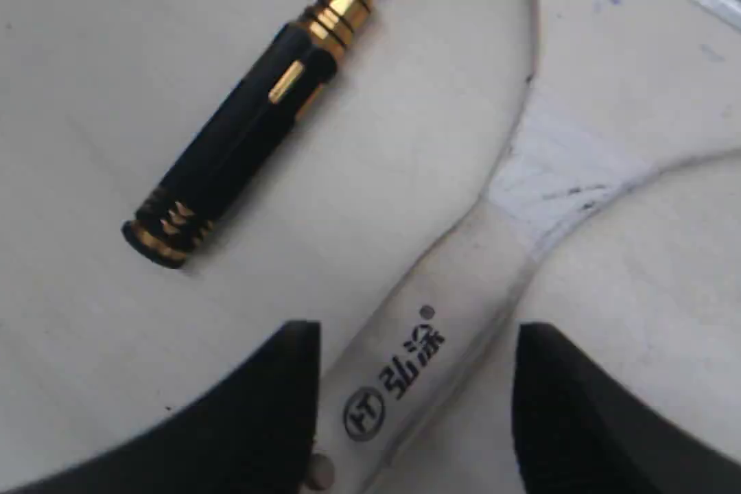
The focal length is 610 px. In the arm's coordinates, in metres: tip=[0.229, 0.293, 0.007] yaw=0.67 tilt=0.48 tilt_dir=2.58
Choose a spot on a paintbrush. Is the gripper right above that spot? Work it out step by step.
Paintbrush: at (460, 275)
Where the gripper would land: (434, 351)
Gap right in the picture ≈ 0.006 m
Gap up in the picture ≈ 0.018 m
Picture right, in the arm's axes = (cos(yaw), sin(yaw)) = (cos(0.67), sin(0.67)) = (0.784, 0.621)
Picture up, in the arm's axes = (-sin(yaw), cos(yaw)) = (-0.621, 0.784)
Move = gap right * picture right + gap up * picture up = 0.006 * (0.784, 0.621) + 0.018 * (-0.621, 0.784) = (-0.006, 0.018) m
New position = tip + move = (0.229, 0.293) + (-0.006, 0.018) = (0.223, 0.311) m
Length of the move = sqrt((-0.006)^2 + 0.018^2) = 0.019 m
Lined up (within 0.02 m)? 0.019 < 0.02, so yes
